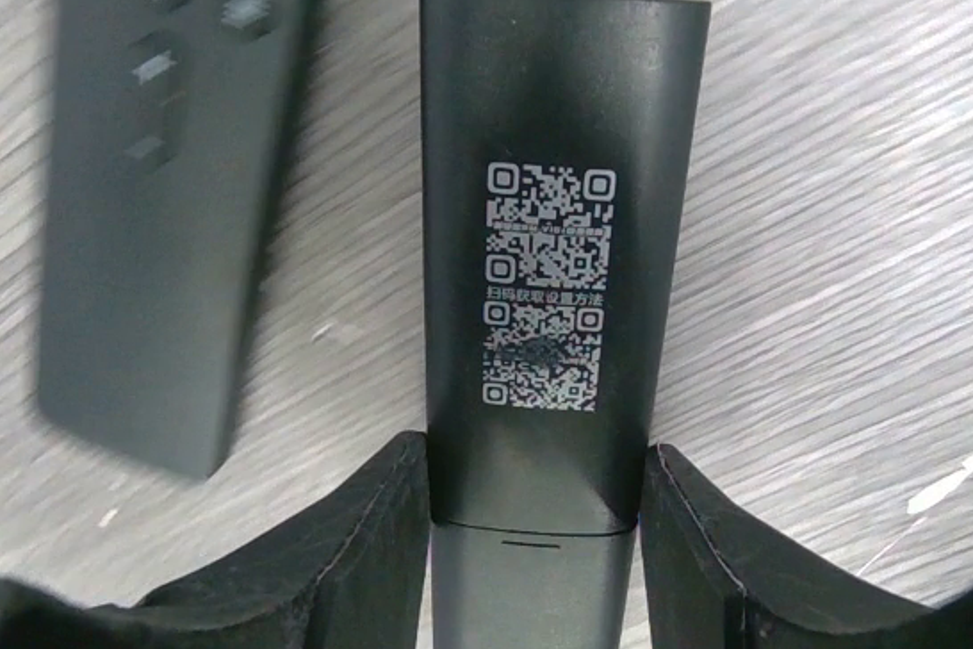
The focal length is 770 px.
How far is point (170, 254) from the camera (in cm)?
13.2
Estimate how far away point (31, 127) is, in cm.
13.6
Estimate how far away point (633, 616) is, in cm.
17.9
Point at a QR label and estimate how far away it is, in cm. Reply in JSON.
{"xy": [551, 205], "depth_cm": 11.3}
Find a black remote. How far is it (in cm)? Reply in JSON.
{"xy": [189, 15], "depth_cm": 11.4}
